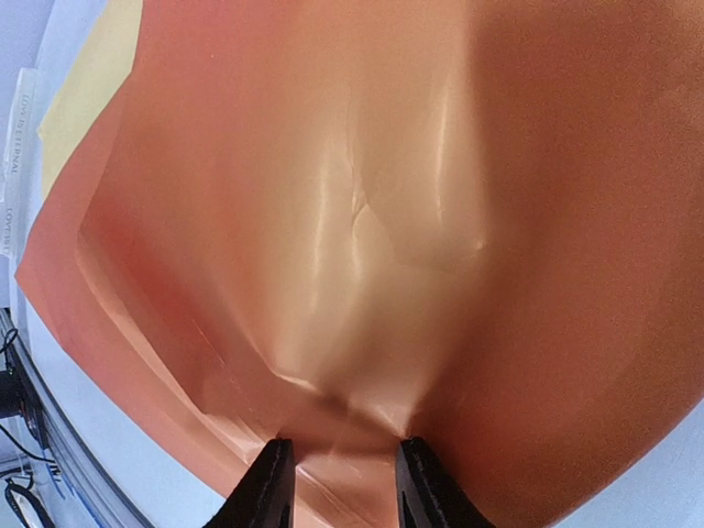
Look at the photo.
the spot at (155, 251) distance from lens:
14.5 centimetres
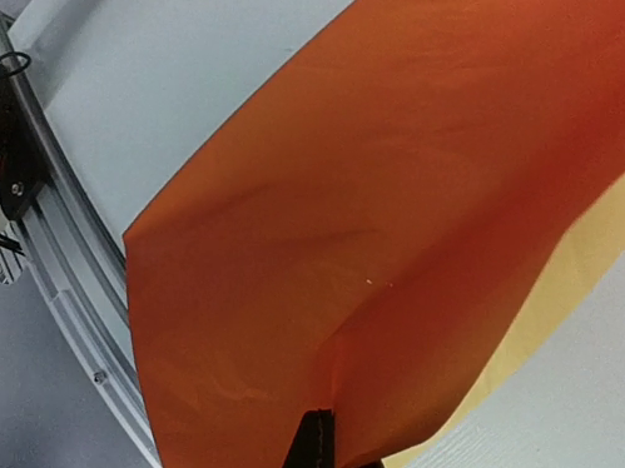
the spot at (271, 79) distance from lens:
30.5 centimetres
